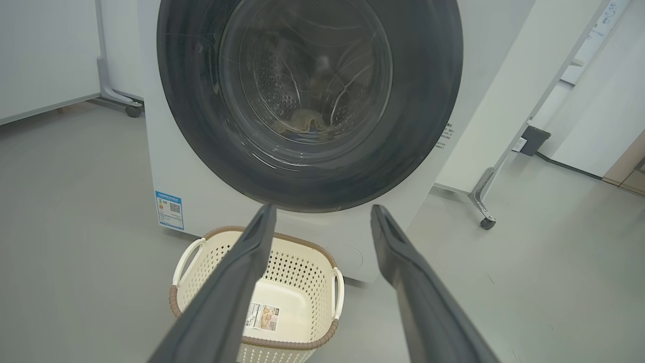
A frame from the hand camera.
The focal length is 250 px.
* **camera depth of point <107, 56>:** 107.9 centimetres
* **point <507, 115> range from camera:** 103.8 centimetres
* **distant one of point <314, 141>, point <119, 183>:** Point <119, 183>
